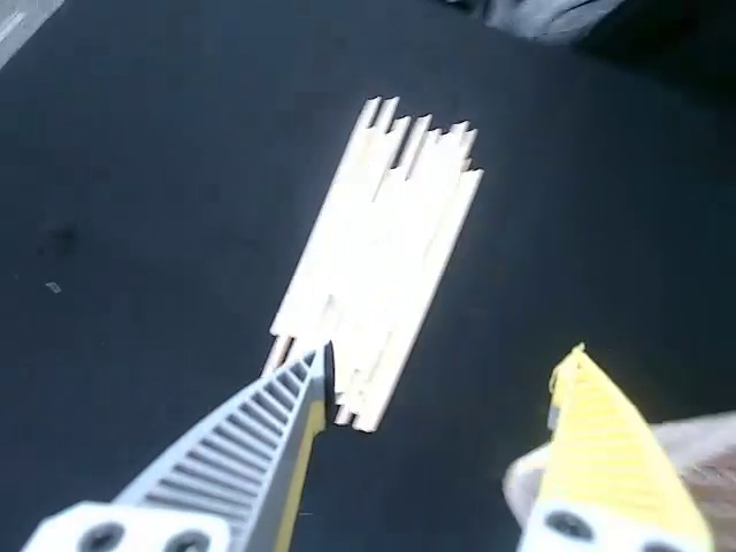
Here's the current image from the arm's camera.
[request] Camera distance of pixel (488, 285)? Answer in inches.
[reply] 13.4 in
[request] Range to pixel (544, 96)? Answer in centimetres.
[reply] 38.0 cm
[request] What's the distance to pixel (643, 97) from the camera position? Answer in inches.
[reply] 14.9 in
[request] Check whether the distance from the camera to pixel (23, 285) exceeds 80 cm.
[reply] no
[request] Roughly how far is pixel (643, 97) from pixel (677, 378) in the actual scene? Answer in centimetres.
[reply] 20.0 cm
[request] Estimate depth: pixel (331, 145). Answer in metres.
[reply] 0.368 m
